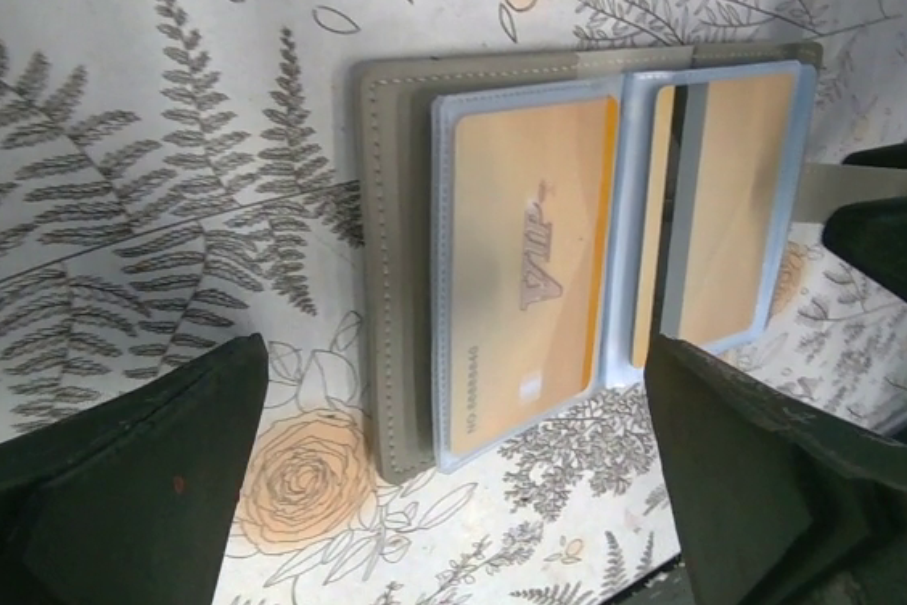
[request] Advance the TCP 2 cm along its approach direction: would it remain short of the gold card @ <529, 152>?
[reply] Yes
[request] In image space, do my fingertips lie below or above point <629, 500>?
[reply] Above
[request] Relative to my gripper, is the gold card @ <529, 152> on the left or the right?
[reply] Right
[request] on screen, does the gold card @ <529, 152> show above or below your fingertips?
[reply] Above
